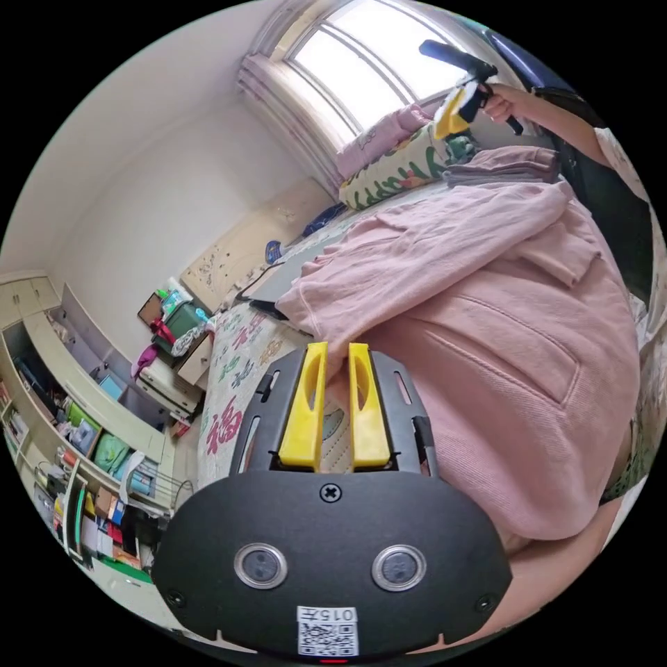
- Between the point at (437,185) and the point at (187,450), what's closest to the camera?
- The point at (437,185)
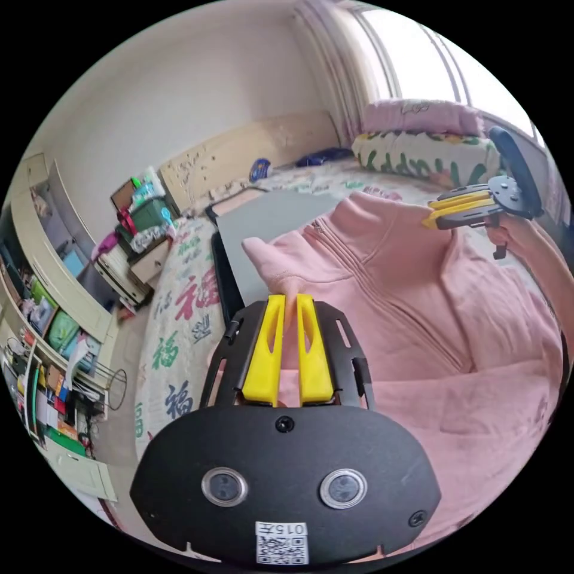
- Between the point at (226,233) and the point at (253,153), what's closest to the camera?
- The point at (226,233)
